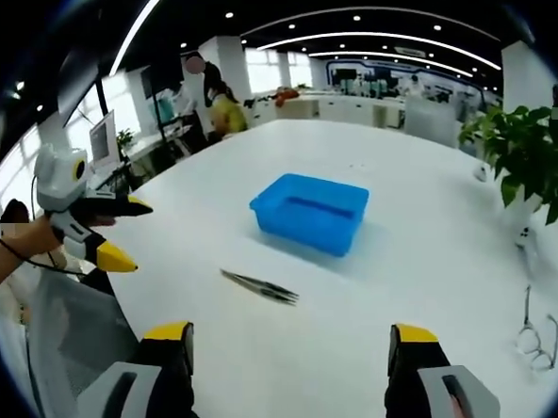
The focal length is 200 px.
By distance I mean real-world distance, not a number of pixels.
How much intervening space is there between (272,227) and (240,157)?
42.4 cm

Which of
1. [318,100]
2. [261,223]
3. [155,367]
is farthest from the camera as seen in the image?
[318,100]

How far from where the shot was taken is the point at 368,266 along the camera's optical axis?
0.252 m

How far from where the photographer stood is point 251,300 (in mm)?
236

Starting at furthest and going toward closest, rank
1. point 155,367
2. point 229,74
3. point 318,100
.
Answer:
point 229,74 > point 318,100 > point 155,367

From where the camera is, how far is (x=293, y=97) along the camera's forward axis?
2.898m

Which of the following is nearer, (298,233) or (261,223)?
(298,233)

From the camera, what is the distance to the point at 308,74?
17.426ft

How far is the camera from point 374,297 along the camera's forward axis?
0.212 metres

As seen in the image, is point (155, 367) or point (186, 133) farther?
point (186, 133)

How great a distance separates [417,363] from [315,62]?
267.85 inches

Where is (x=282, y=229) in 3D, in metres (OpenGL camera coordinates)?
(0.005, -0.032, -0.314)

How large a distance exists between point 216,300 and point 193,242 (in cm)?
14.2

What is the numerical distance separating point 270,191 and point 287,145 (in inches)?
16.16

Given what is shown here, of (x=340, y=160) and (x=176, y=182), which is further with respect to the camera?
(x=176, y=182)

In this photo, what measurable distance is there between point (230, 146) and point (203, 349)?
782 mm

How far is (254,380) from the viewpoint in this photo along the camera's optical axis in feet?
0.491

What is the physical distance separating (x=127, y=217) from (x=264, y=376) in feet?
1.879

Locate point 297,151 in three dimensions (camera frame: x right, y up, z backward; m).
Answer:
(0.060, 0.195, -0.650)

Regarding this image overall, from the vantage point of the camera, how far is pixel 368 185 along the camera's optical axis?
425 mm

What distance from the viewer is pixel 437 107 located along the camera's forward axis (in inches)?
40.23

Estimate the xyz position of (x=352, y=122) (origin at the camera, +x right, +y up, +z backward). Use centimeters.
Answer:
(95.5, 118.3, -238.5)

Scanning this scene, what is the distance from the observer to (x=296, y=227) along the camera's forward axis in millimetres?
292
